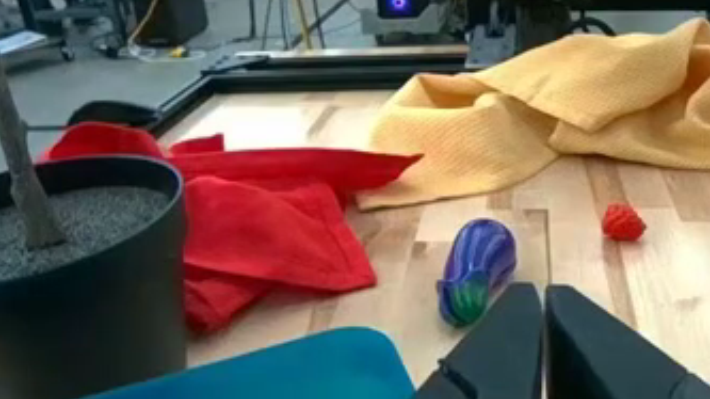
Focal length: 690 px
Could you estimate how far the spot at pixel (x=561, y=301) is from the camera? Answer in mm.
92
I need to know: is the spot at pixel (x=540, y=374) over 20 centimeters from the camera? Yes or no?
No
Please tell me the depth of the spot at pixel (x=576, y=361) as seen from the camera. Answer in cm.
7.7
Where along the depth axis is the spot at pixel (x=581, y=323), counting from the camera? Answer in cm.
8.5
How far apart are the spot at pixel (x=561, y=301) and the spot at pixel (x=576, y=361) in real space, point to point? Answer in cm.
1.6
